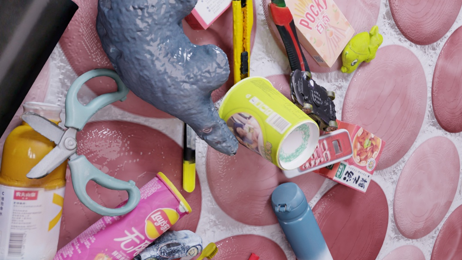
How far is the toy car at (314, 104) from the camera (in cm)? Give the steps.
Endpoints: (290, 78), (338, 125)
Actual size ~ 11.2 cm
Apparent size = sqrt((338 - 290)**2 + (125 - 78)**2) = 67 px
Focal length ~ 390 px
Distance from the camera = focal length * actual size / apparent size = 390 * 11.2 / 67 = 65.2 cm
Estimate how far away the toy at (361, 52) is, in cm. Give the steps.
Endpoints: (341, 61), (382, 36)
Actual size ~ 8.7 cm
Apparent size = sqrt((382 - 341)**2 + (61 - 36)**2) = 48 px
Distance from the camera = focal length * actual size / apparent size = 390 * 8.7 / 48 = 70.7 cm
